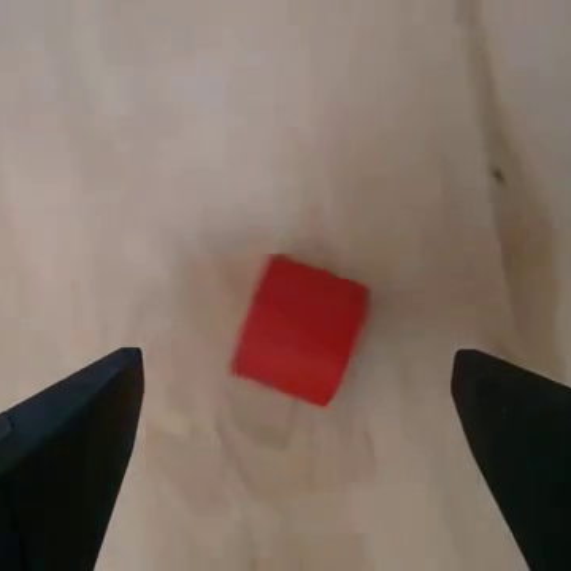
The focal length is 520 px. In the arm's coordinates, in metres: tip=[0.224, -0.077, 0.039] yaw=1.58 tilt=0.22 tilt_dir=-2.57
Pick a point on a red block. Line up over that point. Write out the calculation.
Red block: pixel (308, 306)
Where the gripper would land: (303, 343)
Gap right in the picture ≈ 0.001 m
Gap up in the picture ≈ 0.009 m
Picture right, in the arm's axes = (cos(yaw), sin(yaw)) = (cos(1.58), sin(1.58)) = (-0.009, 1.000)
Picture up, in the arm's axes = (-sin(yaw), cos(yaw)) = (-1.000, -0.009)
Move = gap right × picture right + gap up × picture up = 0.001 × (-0.009, 1.000) + 0.009 × (-1.000, -0.009) = (-0.009, 0.001) m
Goal = tip + move = (0.224, -0.077) + (-0.009, 0.001) = (0.215, -0.076) m
Length of the move = √((-0.009)² + 0.001²) = 0.009 m
Lined up to begin with (within 0.02 m)? 0.009 < 0.02, so yes
